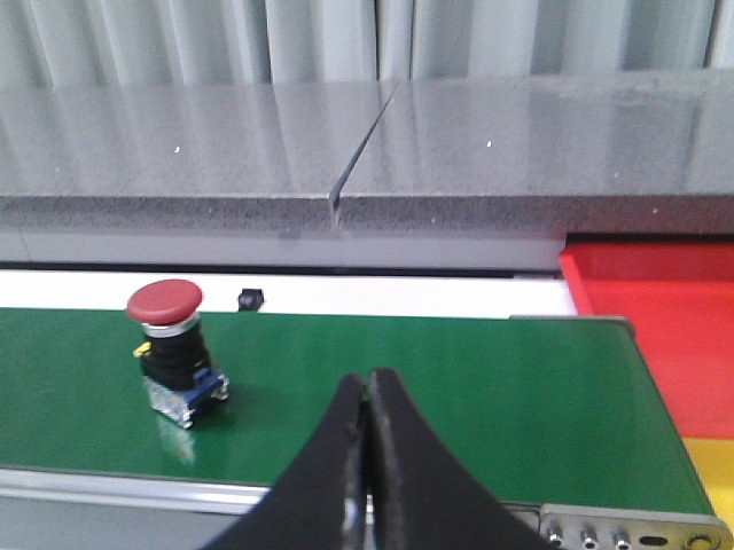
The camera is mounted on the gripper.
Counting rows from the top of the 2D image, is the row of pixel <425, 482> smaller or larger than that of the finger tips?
The row number is larger for pixel <425, 482>.

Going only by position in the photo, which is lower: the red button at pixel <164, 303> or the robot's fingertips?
The robot's fingertips are lower in the photo.

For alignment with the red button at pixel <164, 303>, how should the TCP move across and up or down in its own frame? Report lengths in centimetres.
Shift 10.2 centimetres to the left and 4.7 centimetres down.

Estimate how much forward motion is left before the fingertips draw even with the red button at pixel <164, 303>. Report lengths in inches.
It's 6.2 inches.

